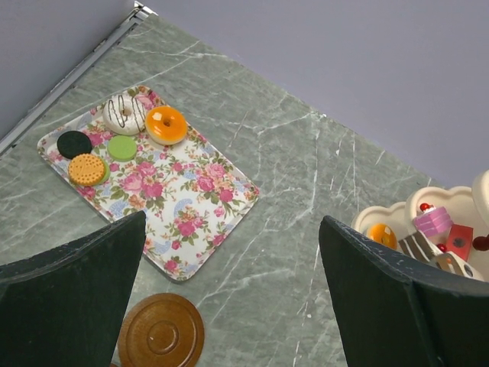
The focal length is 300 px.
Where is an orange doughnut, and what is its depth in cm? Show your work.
Location: (166, 128)
Edges: (157, 107), (175, 143)
Apparent size = √((175 − 157)² + (143 − 107)²) = 40 px
Actual size ≈ 6.7 cm
Depth = focal length × actual size / apparent size = 300 × 6.7 / 40 = 50.2 cm
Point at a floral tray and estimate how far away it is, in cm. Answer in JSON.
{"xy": [192, 194], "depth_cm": 49.3}
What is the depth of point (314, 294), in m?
0.502
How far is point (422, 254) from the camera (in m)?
0.436
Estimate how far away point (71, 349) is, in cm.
8.7
